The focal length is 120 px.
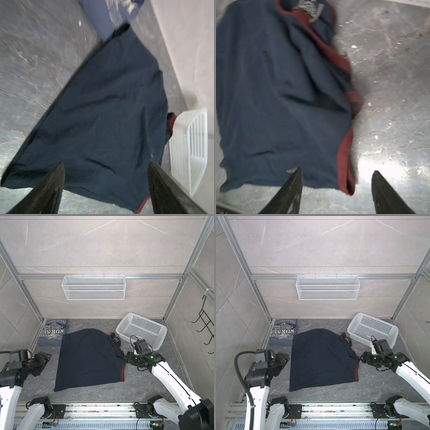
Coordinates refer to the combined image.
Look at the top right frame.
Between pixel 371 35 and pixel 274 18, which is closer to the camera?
pixel 371 35

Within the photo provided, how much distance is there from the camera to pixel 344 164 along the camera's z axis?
198 millimetres

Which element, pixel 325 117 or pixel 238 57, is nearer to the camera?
pixel 325 117

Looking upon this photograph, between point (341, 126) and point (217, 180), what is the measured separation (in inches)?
21.09

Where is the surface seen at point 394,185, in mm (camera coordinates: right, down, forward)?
(123, 126, 191)

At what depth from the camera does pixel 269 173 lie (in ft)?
1.09

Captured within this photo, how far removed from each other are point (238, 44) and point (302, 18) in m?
0.26

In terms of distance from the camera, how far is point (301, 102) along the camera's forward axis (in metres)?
0.22

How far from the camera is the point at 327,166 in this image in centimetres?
24.7

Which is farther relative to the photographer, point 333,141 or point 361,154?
point 361,154

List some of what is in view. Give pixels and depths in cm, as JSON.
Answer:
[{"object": "maroon hem", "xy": [345, 157], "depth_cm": 19.5}]

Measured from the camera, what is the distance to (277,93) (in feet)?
0.83

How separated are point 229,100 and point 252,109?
0.12 metres

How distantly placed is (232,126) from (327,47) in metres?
0.38

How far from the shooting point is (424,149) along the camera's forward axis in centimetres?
16.8

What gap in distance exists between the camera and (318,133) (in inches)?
8.16

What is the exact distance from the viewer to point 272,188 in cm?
34.1

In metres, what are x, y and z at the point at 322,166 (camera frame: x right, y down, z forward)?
(0.001, 0.116, 0.254)
